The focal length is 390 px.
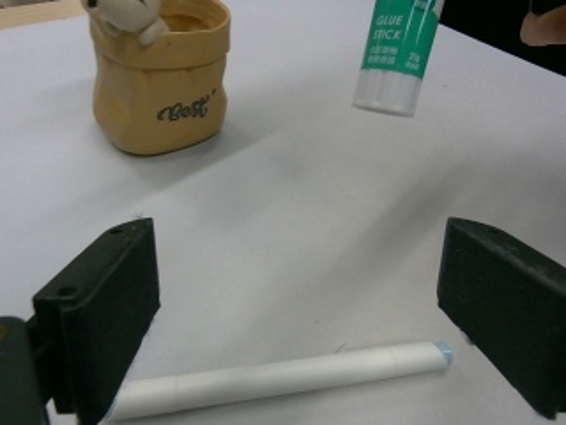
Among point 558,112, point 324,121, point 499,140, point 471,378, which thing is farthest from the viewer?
point 558,112

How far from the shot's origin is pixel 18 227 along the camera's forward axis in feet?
0.623

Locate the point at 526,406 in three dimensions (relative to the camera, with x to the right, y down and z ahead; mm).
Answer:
(107, 85, 172)

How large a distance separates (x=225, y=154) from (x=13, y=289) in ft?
0.464

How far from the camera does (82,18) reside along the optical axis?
361mm

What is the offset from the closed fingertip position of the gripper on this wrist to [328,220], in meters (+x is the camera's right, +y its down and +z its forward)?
(0.021, -0.003, 0.116)

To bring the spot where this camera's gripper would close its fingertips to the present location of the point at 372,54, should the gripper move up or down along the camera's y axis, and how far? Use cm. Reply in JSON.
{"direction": "up", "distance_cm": 7.4}

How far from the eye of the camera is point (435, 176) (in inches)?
10.93

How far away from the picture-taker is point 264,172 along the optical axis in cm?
24.9

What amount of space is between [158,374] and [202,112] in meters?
0.151

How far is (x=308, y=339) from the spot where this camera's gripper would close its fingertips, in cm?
8.0

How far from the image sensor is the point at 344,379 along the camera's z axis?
0.160m

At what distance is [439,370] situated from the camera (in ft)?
0.578

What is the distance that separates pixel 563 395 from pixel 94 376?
8.3cm

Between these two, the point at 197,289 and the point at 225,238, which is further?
the point at 225,238

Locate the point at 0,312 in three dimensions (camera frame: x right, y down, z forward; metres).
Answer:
(-0.121, 0.043, 0.159)

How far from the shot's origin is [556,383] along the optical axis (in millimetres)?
70

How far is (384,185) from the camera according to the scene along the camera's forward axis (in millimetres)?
261

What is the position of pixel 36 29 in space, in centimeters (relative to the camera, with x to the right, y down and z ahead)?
(-22.1, -16.4, 33.3)

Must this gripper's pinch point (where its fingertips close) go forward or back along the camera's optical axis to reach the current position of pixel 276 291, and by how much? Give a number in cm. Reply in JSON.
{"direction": "forward", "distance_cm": 7.6}

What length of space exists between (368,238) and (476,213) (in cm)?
8.5

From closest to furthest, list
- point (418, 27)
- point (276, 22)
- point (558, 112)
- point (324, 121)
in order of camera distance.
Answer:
point (418, 27) → point (324, 121) → point (558, 112) → point (276, 22)

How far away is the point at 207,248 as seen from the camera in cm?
20.1

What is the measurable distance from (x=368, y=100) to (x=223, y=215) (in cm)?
10.2

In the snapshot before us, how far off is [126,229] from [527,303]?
85 mm

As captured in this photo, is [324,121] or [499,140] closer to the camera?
[324,121]

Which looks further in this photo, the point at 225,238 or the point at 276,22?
the point at 276,22
